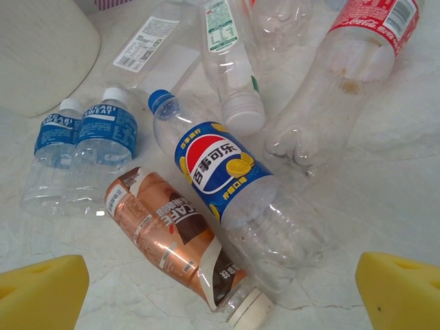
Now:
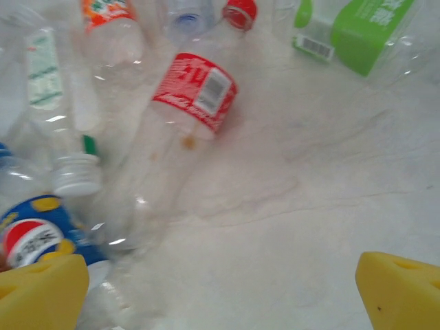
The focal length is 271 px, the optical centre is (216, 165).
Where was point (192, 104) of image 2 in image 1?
[382, 25]
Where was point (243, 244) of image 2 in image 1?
[431, 177]
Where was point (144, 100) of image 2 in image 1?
[297, 58]
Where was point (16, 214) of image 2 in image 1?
[198, 130]
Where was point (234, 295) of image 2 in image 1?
[427, 230]
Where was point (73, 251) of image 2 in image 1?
[254, 163]
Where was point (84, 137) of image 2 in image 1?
[252, 78]
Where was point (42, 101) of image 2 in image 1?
[220, 46]
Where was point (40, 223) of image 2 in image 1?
[220, 138]
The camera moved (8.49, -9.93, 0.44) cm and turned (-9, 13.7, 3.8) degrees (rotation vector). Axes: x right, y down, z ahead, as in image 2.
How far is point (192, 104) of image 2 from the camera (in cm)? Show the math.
Match in image 1: (382, 25)
Lens distortion: small
Without the rotation = (382, 25) rotated by (9, -13.7, -3.8) degrees = (304, -24)
Disparity in y = -24 - 104 = -128 px
Pixels from centre = -24 - 165 = -189 px
Depth = (focal length × move down - pixels from centre × move ahead) / disparity = (271 × (-9.93) - (-189) × 0.44) / (-128) = (-2691.03 - (-83.16)) / (-128) = -2607.87 / (-128) = 20.4 cm
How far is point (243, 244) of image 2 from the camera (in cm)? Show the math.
Match in image 1: (431, 177)
Lens distortion: small
Without the rotation = (431, 177) rotated by (9, -13.7, -3.8) degrees = (341, 125)
Disparity in y = 125 - 244 = -119 px
Pixels from centre = 125 - 165 = -40 px
Depth = (focal length × move down - pixels from centre × move ahead) / disparity = (271 × (-9.93) - (-40) × 0.44) / (-119) = (-2691.03 - (-17.6)) / (-119) = -2673.43 / (-119) = 22.5 cm
